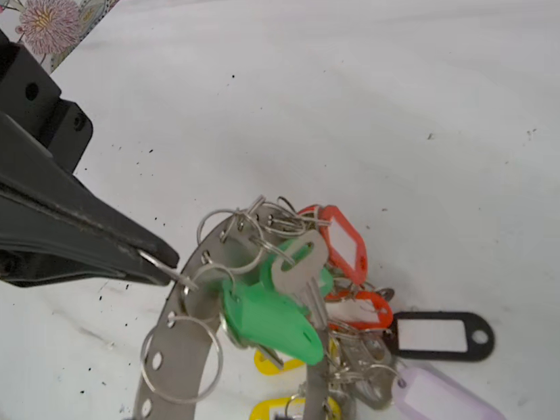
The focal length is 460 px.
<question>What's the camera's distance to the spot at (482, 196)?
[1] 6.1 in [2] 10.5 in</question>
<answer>[2]</answer>
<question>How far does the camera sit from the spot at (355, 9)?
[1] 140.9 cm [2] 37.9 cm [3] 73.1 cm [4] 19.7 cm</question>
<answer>[2]</answer>
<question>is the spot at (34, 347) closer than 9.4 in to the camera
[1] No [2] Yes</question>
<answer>[1]</answer>
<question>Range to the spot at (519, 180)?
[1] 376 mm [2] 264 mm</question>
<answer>[2]</answer>
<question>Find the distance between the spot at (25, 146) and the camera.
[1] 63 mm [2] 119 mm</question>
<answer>[2]</answer>
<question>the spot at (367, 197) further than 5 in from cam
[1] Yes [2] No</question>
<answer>[1]</answer>
